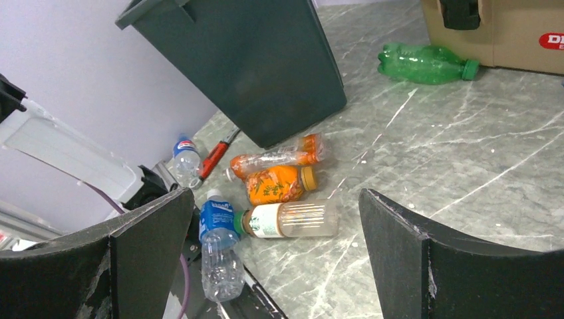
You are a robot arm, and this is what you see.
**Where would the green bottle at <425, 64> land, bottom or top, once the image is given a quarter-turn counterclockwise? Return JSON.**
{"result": "top"}

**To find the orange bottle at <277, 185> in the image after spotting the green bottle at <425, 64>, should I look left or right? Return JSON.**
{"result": "left"}

